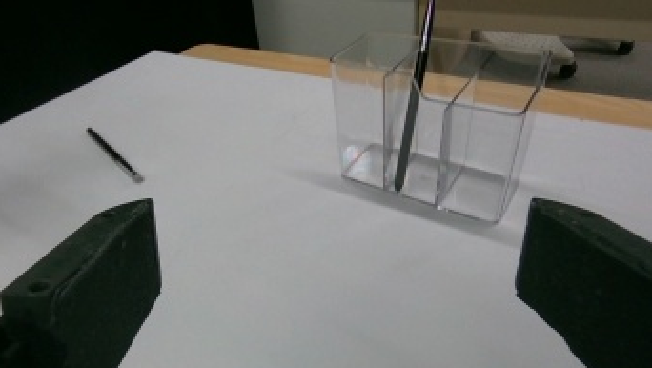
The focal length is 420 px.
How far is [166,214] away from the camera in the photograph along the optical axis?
332 mm

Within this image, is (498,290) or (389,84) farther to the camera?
(389,84)

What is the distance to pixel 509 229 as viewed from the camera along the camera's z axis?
0.284 m

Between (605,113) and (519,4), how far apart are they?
3.477 ft

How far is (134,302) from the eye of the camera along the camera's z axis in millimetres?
79

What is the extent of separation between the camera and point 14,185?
38.6cm

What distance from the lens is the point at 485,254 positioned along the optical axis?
26.9 centimetres

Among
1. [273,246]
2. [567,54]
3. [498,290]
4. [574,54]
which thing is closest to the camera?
[498,290]

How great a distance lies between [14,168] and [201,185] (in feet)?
0.736

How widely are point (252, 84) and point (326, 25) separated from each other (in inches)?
49.23

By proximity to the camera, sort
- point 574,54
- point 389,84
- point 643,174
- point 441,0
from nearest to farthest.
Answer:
point 389,84 → point 643,174 → point 441,0 → point 574,54

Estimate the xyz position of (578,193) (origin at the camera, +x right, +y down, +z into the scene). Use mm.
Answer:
(180, 7, 306)

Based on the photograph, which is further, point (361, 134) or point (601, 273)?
point (361, 134)

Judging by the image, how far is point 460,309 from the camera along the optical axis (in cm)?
23.9

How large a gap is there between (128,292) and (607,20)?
1.493 meters

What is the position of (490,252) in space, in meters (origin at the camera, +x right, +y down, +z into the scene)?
(0.104, 0.044, 0.270)

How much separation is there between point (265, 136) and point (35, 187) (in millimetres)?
228

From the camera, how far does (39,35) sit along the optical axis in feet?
3.878

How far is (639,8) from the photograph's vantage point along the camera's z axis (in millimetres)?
1169

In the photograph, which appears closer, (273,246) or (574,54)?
(273,246)

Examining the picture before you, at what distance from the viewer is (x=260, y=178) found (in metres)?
0.359

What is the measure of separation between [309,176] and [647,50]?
6.822ft

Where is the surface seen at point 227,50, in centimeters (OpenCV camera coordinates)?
(-16.7, -22.6, 69.4)
